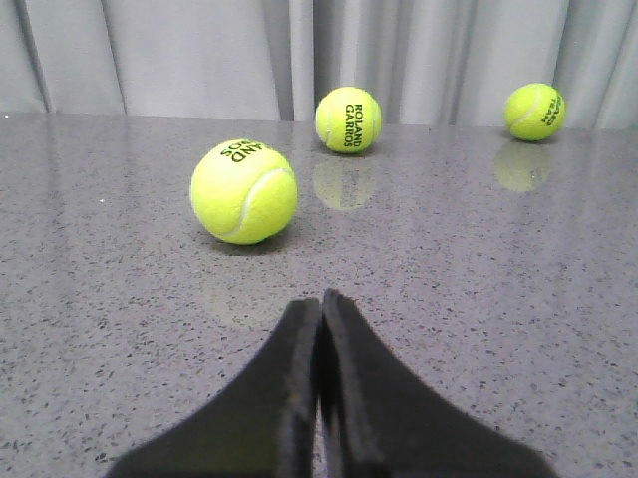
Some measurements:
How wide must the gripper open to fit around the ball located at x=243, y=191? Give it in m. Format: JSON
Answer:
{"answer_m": 0.067}
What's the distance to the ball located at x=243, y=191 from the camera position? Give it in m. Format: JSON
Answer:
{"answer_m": 0.290}
